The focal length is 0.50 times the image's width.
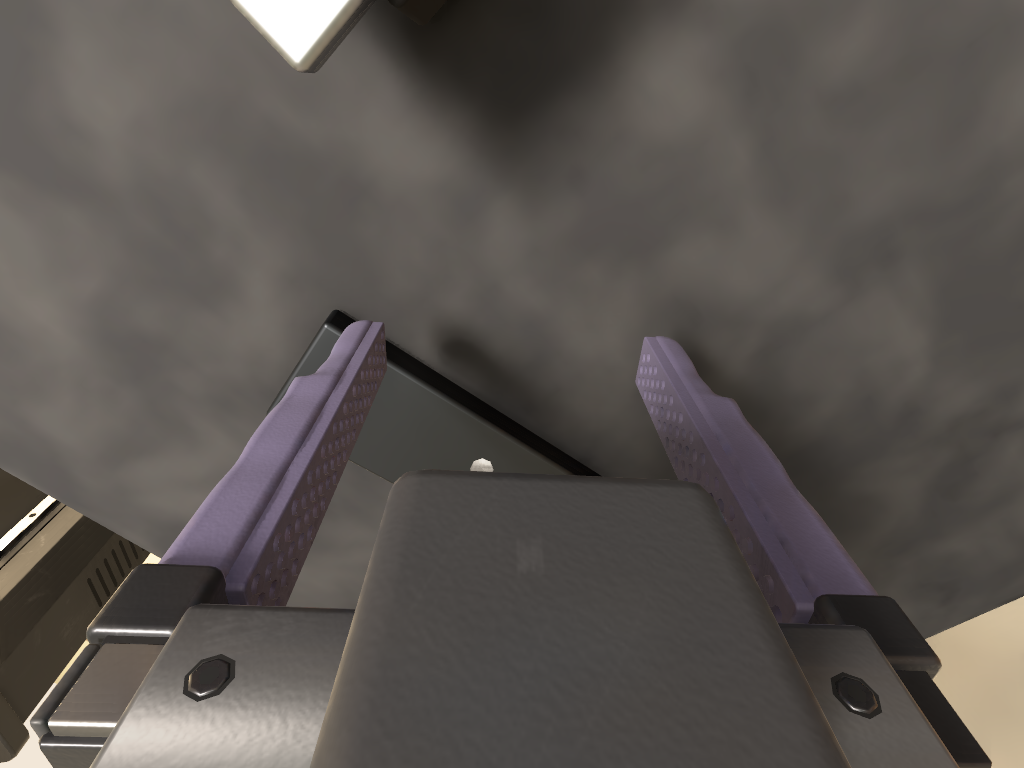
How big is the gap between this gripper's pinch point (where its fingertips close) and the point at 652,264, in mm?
65

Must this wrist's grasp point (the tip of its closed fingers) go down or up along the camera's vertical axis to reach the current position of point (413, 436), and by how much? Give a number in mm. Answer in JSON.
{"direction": "down", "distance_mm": 31}

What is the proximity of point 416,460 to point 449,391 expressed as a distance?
34mm

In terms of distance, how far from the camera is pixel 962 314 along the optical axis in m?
0.205

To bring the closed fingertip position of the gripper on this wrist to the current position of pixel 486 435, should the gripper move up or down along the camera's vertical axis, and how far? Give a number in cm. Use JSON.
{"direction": "down", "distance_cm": 3.1}

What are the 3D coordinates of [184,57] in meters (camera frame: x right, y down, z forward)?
(-0.098, -0.098, 0.158)

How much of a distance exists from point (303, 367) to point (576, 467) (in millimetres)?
118

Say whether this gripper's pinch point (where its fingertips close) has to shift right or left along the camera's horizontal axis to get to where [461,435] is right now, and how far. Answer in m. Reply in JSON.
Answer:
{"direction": "left", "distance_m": 0.021}

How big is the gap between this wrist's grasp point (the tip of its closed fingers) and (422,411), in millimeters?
54

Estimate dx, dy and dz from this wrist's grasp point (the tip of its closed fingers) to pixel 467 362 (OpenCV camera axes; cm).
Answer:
(-1.8, 0.1, 4.2)

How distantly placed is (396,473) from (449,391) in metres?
0.044

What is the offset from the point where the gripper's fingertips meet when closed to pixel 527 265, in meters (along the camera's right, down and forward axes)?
(0.005, -0.033, 0.023)

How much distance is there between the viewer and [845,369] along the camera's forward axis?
216 millimetres

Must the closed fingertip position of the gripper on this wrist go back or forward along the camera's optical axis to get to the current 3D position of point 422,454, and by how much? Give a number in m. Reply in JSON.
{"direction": "forward", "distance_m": 0.046}

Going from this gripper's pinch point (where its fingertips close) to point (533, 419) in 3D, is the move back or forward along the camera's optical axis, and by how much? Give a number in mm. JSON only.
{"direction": "forward", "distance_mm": 57}

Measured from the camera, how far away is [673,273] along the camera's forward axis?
194 millimetres

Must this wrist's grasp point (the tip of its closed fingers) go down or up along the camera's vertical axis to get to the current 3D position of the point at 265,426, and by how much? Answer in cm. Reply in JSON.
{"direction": "down", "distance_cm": 1.9}

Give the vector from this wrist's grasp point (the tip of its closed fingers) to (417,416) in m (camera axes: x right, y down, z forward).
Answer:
(-0.037, 0.023, 0.037)

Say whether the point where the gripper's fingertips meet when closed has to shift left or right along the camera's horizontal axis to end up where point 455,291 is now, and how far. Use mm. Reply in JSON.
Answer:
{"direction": "left", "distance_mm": 22}

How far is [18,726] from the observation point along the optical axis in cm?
39.3
